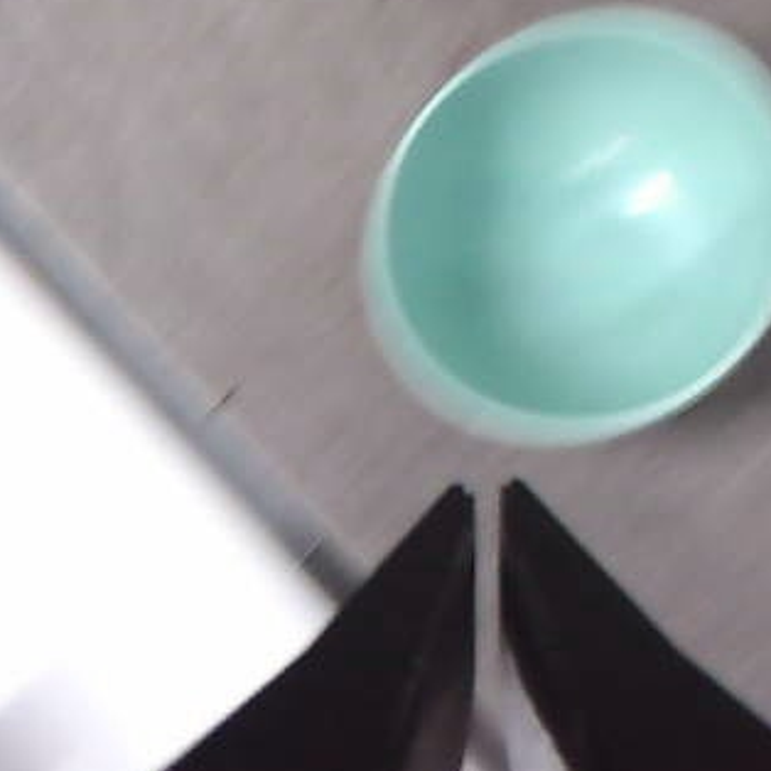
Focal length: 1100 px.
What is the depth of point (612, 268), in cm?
34.8
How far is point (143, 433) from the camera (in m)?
0.38
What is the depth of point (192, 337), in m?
0.39
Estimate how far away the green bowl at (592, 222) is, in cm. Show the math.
Actual span ≈ 11.8 cm
Edge pixels: (459, 72), (716, 386)
Apparent span = √((716 − 459)² + (386 − 72)²) = 406 px
Distance from the camera = focal length × actual span / apparent span = 1100 × 11.8 / 406 = 32.0 cm
